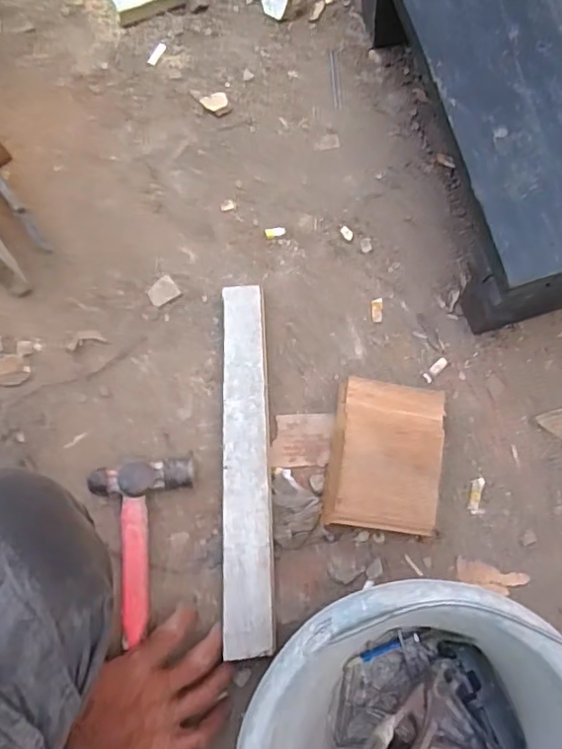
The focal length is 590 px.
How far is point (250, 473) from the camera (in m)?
0.57
